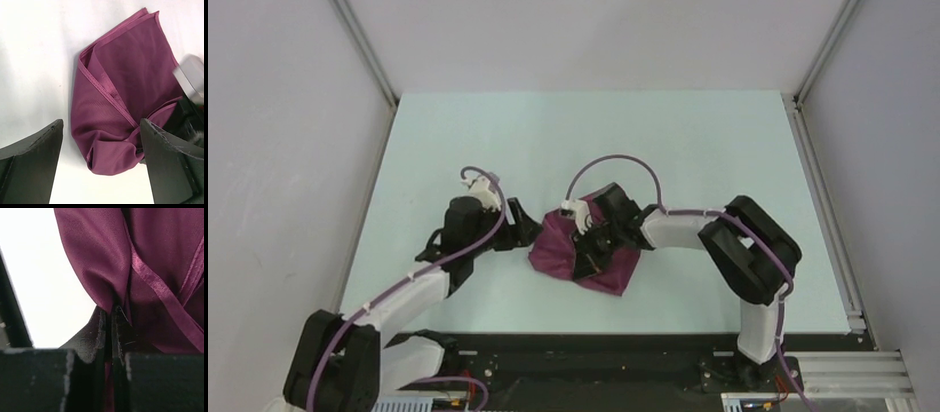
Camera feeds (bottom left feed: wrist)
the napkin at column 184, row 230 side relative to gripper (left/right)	right
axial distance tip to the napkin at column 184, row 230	1.7 cm
